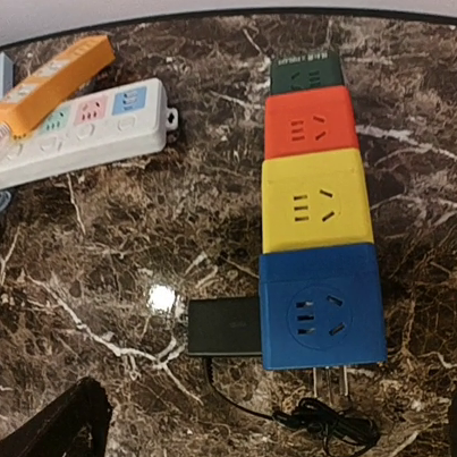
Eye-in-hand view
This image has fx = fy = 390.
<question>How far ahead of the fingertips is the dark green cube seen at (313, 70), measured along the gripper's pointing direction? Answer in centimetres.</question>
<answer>About 24.0 centimetres</answer>
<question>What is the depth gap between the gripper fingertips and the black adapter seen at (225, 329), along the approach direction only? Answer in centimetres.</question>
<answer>About 9.8 centimetres</answer>
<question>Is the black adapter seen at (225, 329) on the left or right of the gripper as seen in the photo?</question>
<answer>Left</answer>
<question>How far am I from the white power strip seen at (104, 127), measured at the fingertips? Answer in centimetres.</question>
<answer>About 31.3 centimetres</answer>
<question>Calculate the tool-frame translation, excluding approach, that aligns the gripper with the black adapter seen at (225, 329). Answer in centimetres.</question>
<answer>3.5 centimetres to the left and 6.0 centimetres down</answer>
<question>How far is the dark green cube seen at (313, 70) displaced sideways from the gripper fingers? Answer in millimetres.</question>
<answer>19 millimetres to the right</answer>
